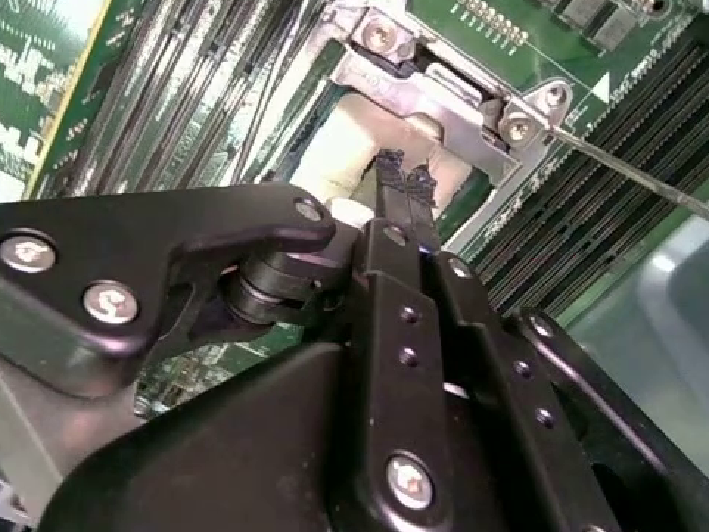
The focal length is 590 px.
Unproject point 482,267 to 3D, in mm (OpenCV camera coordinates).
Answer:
(42, 0, 192)

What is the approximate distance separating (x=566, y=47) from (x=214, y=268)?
0.114 metres

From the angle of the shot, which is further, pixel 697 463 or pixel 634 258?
pixel 634 258

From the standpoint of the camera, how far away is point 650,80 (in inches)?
6.22

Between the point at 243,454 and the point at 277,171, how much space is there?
11.6 cm

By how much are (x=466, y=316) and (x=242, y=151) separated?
91 millimetres

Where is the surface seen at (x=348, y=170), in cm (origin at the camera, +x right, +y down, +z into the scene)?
(-0.2, -2.7, 16.5)

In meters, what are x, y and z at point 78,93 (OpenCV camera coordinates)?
(-0.064, -0.040, 0.131)

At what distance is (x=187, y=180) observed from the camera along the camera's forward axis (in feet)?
0.567

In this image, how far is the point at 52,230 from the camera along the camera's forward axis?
0.074 m

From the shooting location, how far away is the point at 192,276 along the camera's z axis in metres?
0.093

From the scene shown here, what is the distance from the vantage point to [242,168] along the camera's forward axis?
17.1cm

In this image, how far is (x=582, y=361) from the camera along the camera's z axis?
116 mm

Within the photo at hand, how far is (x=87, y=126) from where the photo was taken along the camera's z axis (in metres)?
0.154

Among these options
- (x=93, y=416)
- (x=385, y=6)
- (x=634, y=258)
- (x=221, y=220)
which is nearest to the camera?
(x=93, y=416)

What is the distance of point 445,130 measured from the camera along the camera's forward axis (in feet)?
0.518

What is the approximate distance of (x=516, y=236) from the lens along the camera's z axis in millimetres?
186

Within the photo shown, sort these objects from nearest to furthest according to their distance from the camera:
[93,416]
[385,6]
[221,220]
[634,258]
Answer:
[93,416]
[221,220]
[385,6]
[634,258]

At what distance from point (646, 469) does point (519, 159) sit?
0.098 meters

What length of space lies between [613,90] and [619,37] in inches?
0.71

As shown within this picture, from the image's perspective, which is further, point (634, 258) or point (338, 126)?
point (634, 258)

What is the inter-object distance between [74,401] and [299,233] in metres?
0.049

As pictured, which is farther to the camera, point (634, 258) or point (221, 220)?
point (634, 258)
